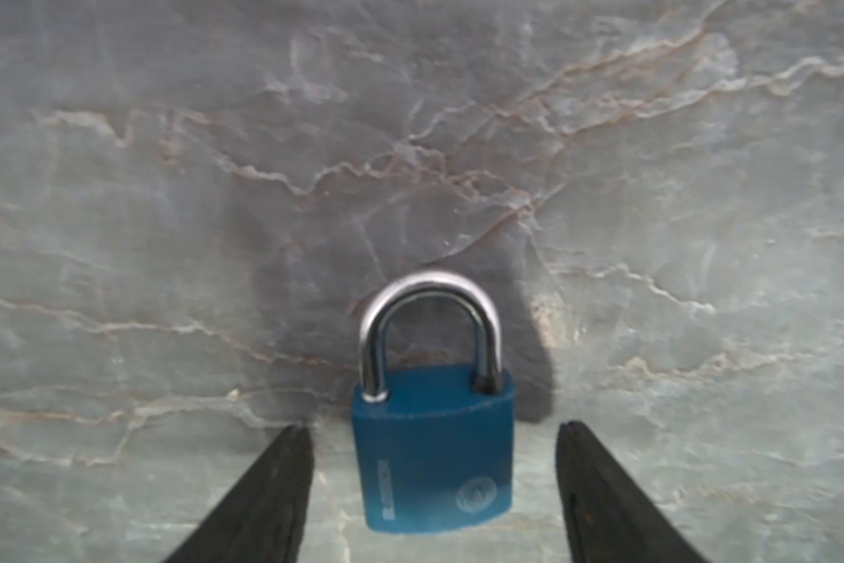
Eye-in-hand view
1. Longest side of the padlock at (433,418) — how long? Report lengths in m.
Roughly 0.060 m at its longest.
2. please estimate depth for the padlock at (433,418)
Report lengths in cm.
8.4 cm, roughly.
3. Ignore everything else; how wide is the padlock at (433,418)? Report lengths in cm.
About 3.6 cm, judging by the image.
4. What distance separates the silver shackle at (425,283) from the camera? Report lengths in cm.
Close to 8.5 cm.
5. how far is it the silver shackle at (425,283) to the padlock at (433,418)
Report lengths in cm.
~2.7 cm
